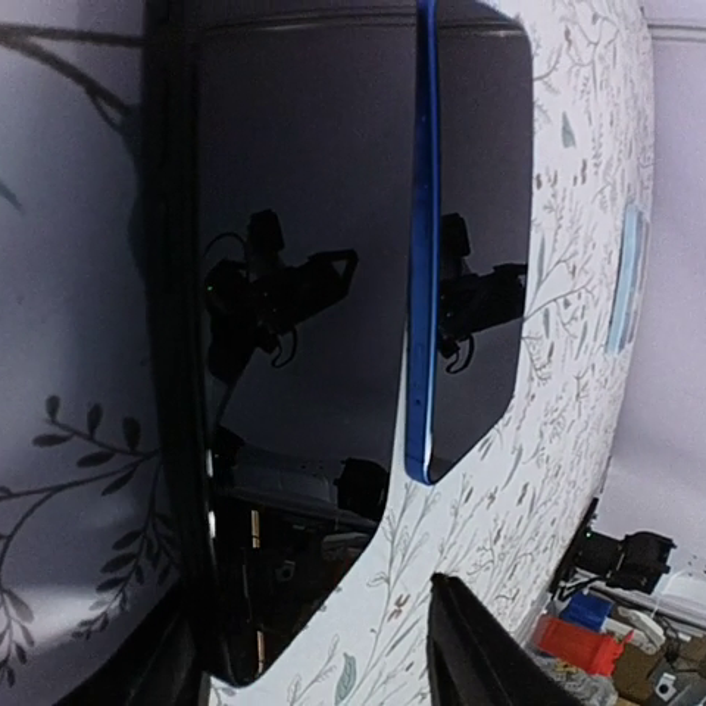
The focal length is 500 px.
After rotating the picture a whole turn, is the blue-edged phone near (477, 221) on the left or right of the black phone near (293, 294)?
right
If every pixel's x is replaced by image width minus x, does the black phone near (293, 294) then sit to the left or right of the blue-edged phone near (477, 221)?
right
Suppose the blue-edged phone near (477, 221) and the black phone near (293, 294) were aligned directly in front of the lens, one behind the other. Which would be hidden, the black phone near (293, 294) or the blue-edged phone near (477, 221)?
the blue-edged phone
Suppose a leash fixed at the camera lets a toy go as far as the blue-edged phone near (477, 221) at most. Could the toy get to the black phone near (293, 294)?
yes
